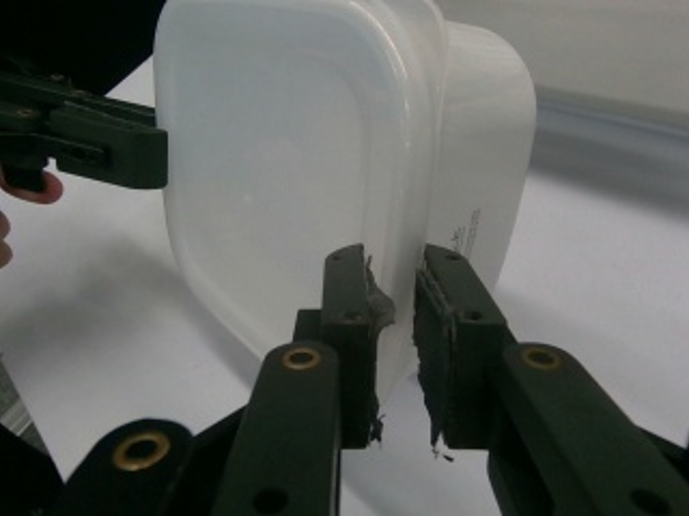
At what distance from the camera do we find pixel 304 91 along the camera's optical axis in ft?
0.405

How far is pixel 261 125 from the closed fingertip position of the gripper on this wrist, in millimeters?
71

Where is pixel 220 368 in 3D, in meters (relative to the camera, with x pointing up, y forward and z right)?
(-0.056, 0.236, -0.062)

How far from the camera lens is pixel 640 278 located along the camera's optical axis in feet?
0.613

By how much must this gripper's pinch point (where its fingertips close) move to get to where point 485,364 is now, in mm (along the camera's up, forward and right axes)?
(-11, -36, 12)

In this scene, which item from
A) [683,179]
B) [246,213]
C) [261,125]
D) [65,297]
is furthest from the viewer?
[65,297]

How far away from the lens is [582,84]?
0.234 meters

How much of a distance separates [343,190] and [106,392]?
206 millimetres

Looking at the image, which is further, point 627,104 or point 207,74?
point 627,104

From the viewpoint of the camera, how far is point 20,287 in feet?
1.089

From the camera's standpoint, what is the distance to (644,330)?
0.577ft

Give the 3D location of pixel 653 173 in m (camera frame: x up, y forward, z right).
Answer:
(0.039, 0.209, 0.141)

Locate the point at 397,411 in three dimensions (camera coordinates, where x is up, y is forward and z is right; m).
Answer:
(-0.063, 0.192, 0.022)

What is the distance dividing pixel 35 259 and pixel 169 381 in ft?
0.591

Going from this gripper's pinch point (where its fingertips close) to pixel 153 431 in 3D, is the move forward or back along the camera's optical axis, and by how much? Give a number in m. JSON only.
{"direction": "back", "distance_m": 0.054}

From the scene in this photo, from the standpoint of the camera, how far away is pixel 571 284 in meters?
0.196

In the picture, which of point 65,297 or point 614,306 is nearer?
point 614,306

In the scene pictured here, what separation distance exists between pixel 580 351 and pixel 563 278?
0.110ft

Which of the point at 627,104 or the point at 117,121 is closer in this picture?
the point at 117,121

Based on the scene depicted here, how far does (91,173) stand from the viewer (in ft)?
0.593

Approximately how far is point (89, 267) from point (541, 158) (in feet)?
0.954

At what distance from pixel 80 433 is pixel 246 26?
8.72 inches

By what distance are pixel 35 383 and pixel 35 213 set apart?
0.165 metres

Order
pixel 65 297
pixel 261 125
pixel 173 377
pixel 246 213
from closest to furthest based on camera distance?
pixel 261 125 < pixel 246 213 < pixel 173 377 < pixel 65 297

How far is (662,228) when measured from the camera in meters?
0.194

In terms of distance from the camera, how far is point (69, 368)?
27.3cm

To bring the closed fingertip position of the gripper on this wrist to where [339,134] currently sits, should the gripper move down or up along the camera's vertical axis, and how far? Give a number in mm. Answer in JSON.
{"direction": "up", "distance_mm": 37}
